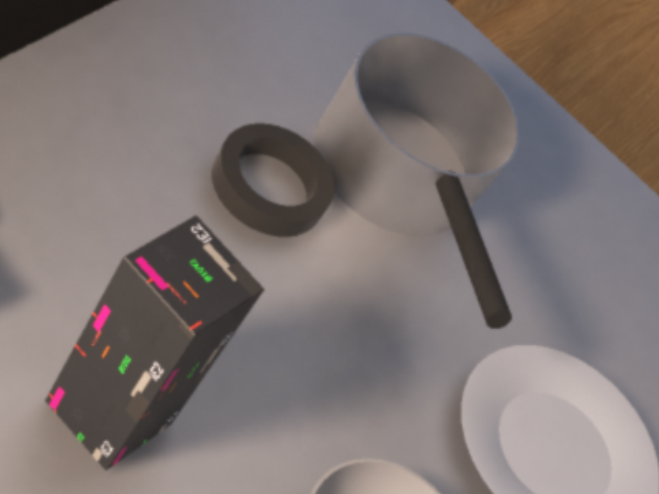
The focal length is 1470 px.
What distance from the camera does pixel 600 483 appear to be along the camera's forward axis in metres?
1.284

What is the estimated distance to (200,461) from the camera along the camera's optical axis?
1.128 metres

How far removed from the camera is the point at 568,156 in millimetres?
1537

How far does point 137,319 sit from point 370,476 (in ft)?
0.884

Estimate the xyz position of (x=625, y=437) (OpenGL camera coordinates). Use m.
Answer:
(0.266, -0.171, -1.319)

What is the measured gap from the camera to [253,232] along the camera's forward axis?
1289mm

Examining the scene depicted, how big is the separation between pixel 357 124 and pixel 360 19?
24.9 cm

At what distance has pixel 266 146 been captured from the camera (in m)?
1.341

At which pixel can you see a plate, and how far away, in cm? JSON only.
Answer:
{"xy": [560, 446], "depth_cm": 128.9}

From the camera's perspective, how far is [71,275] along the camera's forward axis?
1180 millimetres

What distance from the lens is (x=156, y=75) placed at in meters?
1.352

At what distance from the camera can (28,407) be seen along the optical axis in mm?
1093

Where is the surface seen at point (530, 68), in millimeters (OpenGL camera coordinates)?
(388, 344, -2838)

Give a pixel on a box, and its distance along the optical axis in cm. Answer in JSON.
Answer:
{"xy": [152, 341], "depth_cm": 98.2}

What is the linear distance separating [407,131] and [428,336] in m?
0.240
